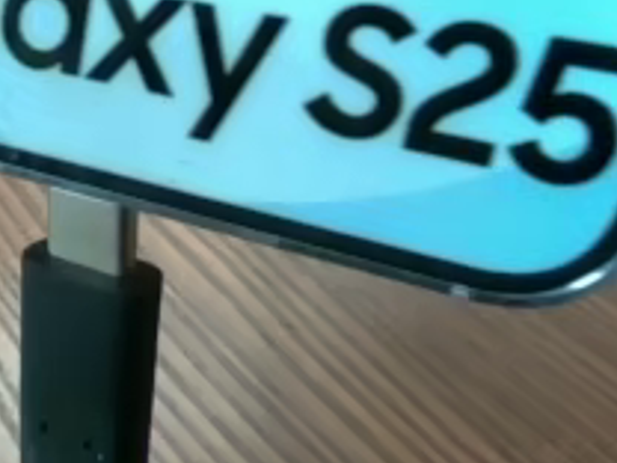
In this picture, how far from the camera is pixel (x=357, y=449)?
276 mm
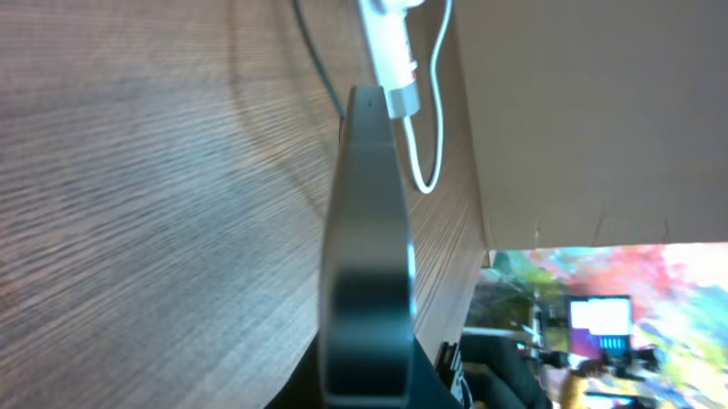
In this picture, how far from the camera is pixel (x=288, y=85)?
249 mm
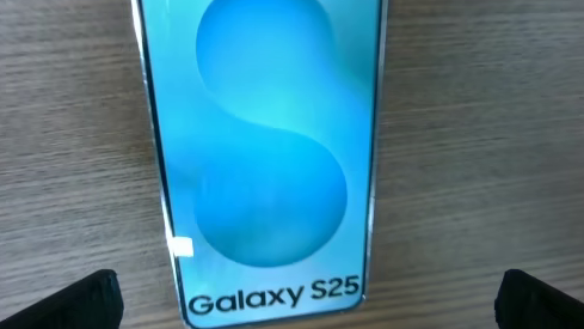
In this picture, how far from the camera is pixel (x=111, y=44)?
111 mm
